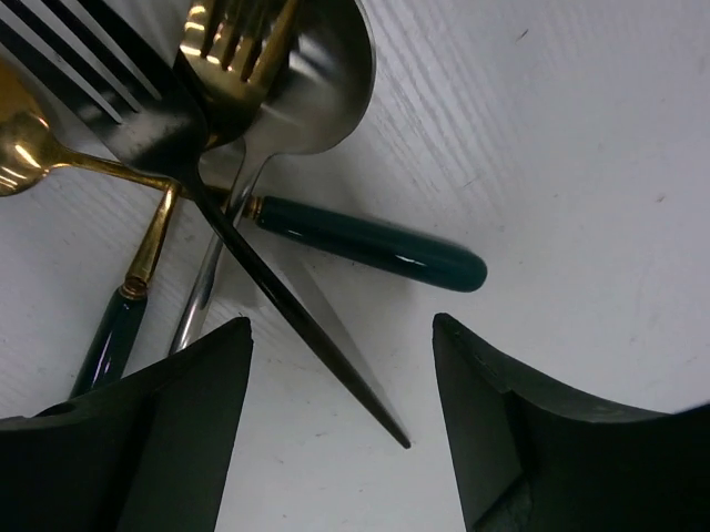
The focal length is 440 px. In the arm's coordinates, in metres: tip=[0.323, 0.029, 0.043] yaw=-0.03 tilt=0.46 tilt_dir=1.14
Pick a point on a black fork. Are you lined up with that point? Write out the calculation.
Black fork: at (159, 139)
Going straight down, the gripper lands at: (335, 302)
Offset right in the picture ≈ -0.046 m
Offset up in the picture ≈ 0.065 m
Picture right, in the arm's axes = (cos(yaw), sin(yaw)) = (cos(-0.03), sin(-0.03)) = (1.000, -0.030)
Picture up, in the arm's axes = (-sin(yaw), cos(yaw)) = (0.030, 1.000)
Move = offset right × picture right + offset up × picture up = -0.046 × (1.000, -0.030) + 0.065 × (0.030, 1.000) = (-0.044, 0.066) m
Target = tip + move = (0.323, 0.029) + (-0.044, 0.066) = (0.279, 0.095) m
Distance to move = √((-0.044)² + 0.066²) = 0.079 m
Lined up (within 0.02 m)? 0.079 ≥ 0.02, so no
